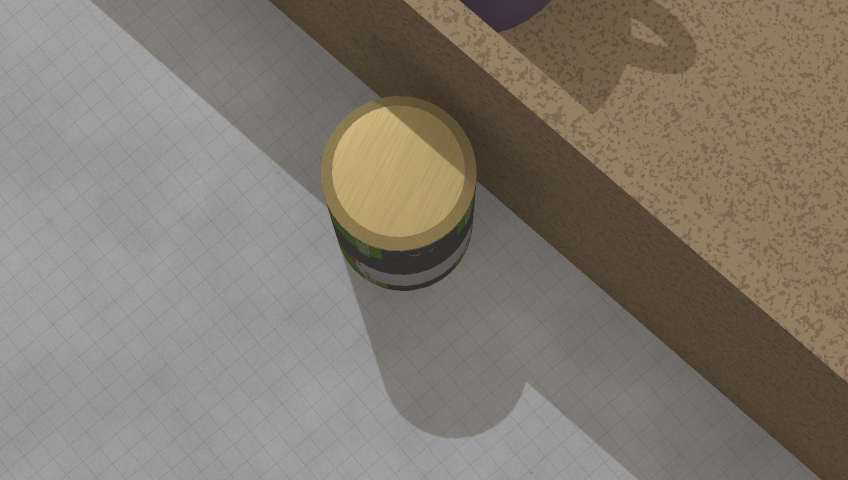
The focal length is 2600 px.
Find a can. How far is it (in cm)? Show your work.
Location: (400, 191)
Edges: (323, 193), (474, 193)
Size in the image = 474 − 323 = 151 px
Real size ≈ 5.1 cm
Depth = focal length × real size / size in the image = 2600 × 5.1 / 151 = 87.8 cm
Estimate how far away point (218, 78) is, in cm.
101.8
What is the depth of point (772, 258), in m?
1.005
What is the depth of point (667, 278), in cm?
86.8
